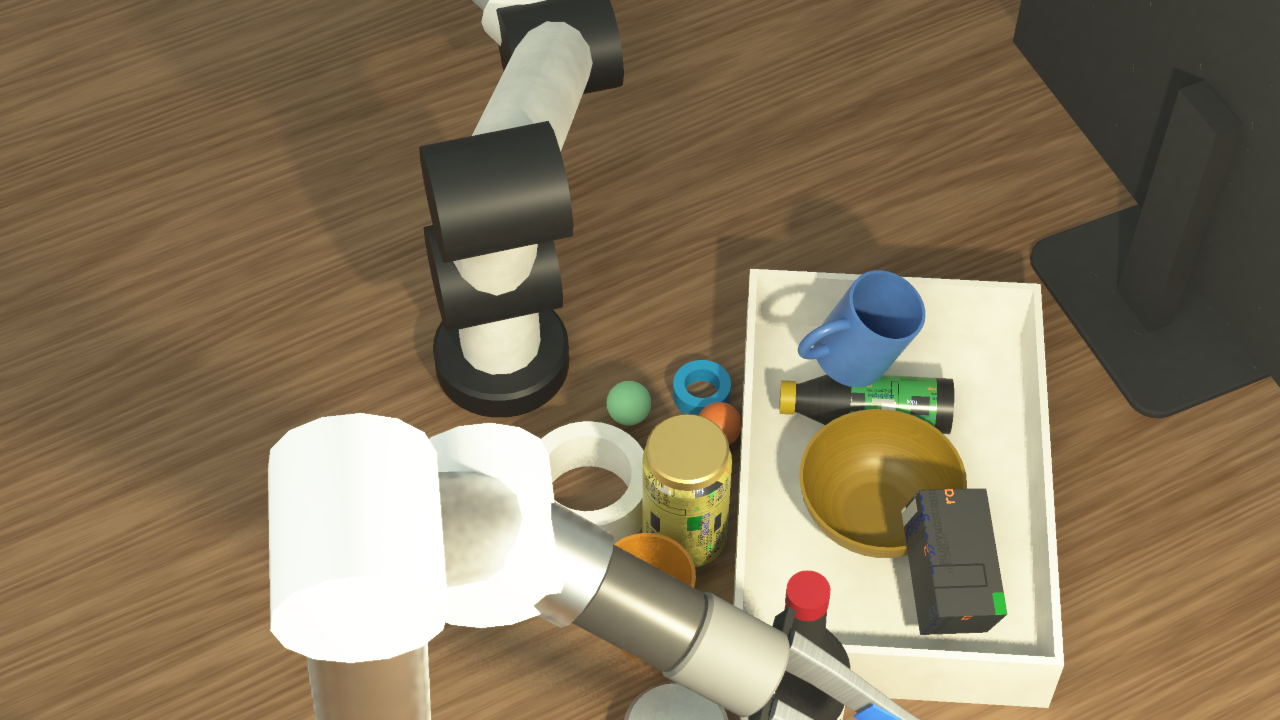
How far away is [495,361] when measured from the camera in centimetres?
177.4

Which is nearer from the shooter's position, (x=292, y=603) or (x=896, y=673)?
(x=292, y=603)

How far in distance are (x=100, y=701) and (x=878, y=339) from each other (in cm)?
70.7

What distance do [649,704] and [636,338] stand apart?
39.0cm

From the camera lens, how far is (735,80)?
2.047 metres

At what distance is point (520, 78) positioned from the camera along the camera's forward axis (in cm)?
169.3

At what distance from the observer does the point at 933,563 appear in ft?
5.241

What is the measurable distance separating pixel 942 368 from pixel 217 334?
2.192ft

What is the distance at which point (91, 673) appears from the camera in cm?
165.7

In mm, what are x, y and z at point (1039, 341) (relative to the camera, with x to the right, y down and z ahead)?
(350, -16, 1761)

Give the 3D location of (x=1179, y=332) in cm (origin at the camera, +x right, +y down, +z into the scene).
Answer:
(49.6, -2.5, 184.7)

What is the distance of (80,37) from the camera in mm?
2084

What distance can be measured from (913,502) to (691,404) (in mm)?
246

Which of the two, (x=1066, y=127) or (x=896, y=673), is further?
(x=1066, y=127)

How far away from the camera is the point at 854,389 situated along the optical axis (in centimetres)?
175.9

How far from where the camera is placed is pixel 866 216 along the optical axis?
6.369 ft

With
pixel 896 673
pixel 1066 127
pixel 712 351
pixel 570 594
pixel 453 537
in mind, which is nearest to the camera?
pixel 453 537
